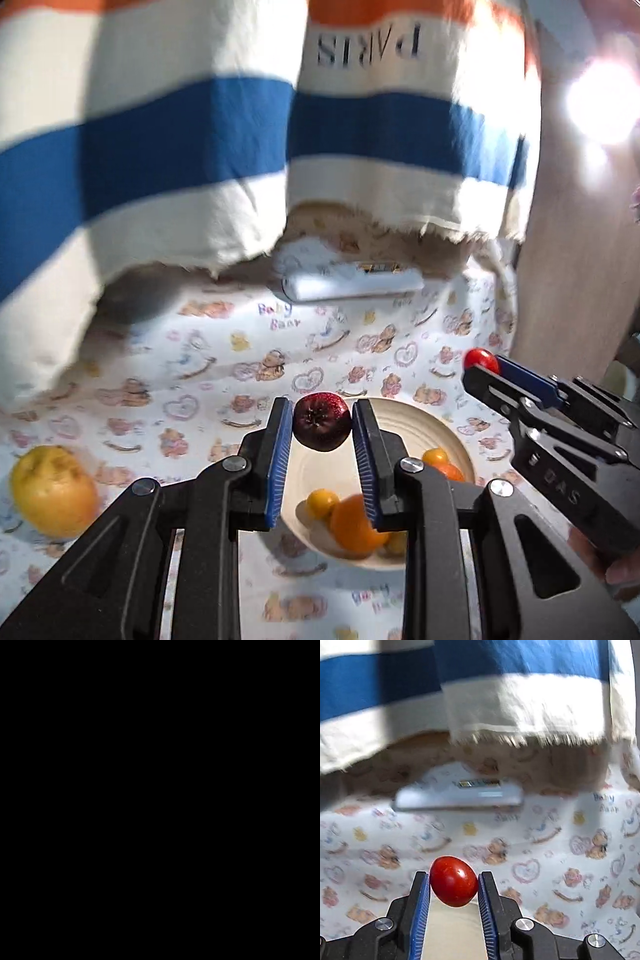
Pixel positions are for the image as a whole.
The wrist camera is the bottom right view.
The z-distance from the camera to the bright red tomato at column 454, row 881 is 11.6 centimeters.
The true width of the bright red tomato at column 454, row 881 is 2.8 centimeters.
